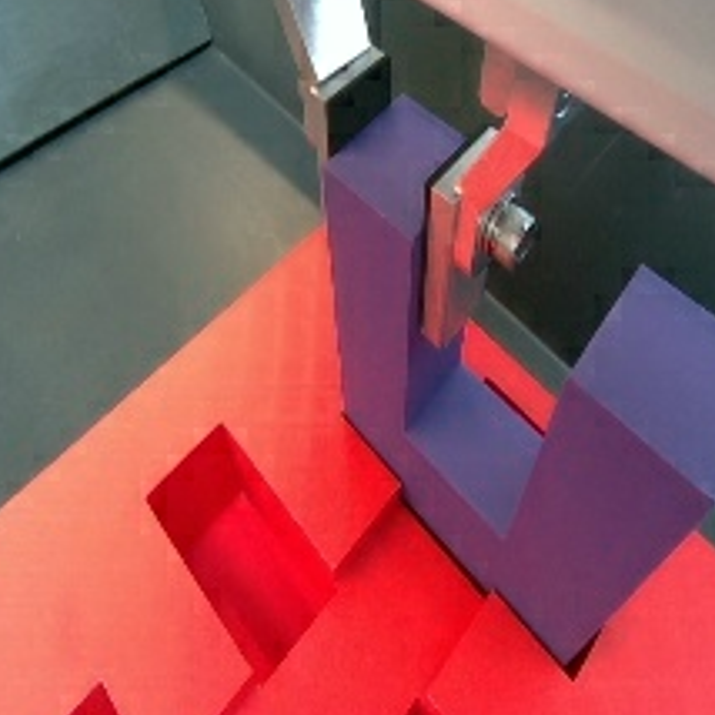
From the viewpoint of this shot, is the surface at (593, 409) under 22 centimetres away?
yep
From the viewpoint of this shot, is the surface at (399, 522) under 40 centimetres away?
yep
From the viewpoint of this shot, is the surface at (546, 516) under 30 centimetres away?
yep
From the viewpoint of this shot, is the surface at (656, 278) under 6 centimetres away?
nope
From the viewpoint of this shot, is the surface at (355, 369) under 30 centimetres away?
yep
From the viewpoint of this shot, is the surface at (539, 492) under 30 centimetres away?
yep
